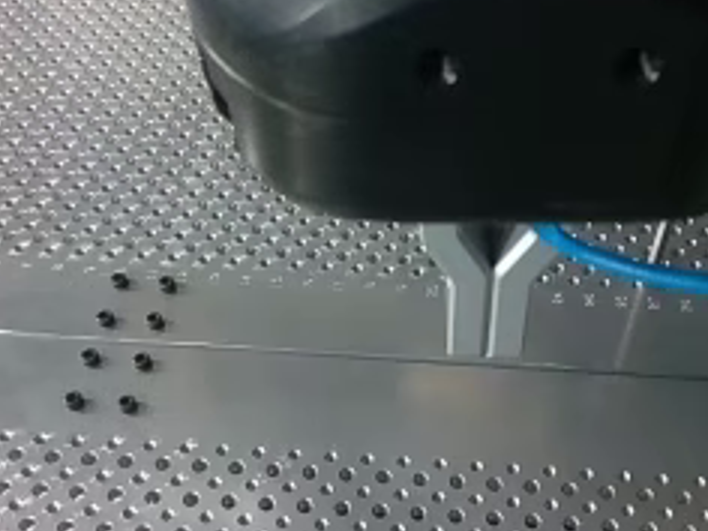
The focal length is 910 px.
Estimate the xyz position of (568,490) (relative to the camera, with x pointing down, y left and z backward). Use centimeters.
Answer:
(12.2, -11.6, -48.3)

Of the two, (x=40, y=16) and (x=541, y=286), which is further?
(x=40, y=16)

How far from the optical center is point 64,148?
67.9 centimetres

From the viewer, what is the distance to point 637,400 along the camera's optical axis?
0.515m

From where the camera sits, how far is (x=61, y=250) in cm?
61.1

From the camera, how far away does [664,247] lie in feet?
1.899

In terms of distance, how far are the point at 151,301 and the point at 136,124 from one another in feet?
0.578

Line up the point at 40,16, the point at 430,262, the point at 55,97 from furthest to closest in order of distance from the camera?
1. the point at 40,16
2. the point at 55,97
3. the point at 430,262

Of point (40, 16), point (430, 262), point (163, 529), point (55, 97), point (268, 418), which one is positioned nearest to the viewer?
point (163, 529)

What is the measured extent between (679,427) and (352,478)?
18.7 cm

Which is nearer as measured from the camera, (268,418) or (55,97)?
(268,418)

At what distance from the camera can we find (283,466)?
1.627 ft

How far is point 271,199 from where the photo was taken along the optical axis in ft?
2.095

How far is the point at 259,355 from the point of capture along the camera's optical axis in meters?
0.547

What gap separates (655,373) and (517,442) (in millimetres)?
98

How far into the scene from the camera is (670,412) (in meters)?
0.509

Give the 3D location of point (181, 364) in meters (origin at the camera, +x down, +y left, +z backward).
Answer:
(0.059, 0.101, -0.545)

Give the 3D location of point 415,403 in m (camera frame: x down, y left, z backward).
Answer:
(0.079, -0.035, -0.520)

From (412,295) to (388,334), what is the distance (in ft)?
0.113

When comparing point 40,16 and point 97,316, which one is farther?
point 40,16

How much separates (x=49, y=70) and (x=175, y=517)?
414mm

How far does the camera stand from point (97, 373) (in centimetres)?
54.3

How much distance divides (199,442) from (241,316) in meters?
0.090
